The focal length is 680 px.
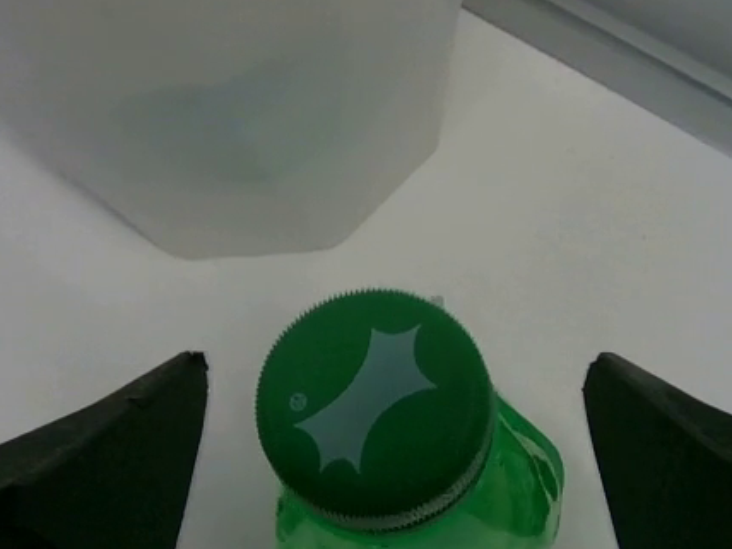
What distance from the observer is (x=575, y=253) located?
25.6 cm

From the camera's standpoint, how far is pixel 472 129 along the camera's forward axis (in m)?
0.29

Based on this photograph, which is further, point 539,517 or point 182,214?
point 182,214

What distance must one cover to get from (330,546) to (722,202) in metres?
0.22

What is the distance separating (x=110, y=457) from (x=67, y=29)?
0.09 meters

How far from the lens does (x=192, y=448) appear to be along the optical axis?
14.2 cm

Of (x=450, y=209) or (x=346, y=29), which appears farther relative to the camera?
(x=450, y=209)

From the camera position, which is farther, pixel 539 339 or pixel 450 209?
pixel 450 209

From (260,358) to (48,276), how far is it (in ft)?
0.32

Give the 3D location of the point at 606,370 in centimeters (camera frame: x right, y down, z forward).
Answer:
(4.9, 1.9, 13.4)

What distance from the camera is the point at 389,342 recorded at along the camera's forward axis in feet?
0.26

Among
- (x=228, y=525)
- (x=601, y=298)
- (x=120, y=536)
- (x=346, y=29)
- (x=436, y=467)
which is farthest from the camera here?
(x=601, y=298)

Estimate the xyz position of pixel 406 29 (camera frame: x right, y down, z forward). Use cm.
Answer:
(1.1, -6.8, 18.7)

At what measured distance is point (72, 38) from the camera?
14.2 cm

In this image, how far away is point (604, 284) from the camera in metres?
0.25

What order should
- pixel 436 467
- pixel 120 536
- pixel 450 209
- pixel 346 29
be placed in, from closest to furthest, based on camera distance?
pixel 436 467, pixel 120 536, pixel 346 29, pixel 450 209

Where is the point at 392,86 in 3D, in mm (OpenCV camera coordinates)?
(8, -57, 203)

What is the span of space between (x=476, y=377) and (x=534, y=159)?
21.3cm

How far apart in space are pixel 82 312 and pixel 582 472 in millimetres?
195

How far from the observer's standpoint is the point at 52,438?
0.10 metres

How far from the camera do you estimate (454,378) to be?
7.9 centimetres

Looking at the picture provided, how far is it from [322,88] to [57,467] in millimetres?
119

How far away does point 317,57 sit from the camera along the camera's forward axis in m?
0.17
